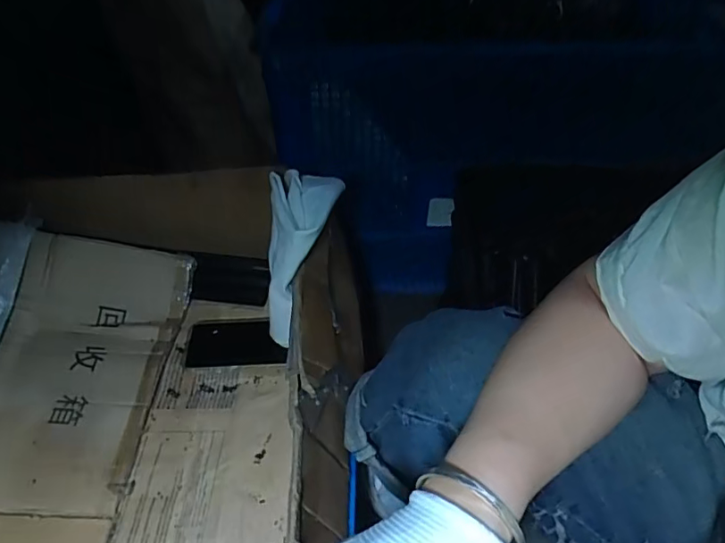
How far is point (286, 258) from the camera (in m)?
0.61
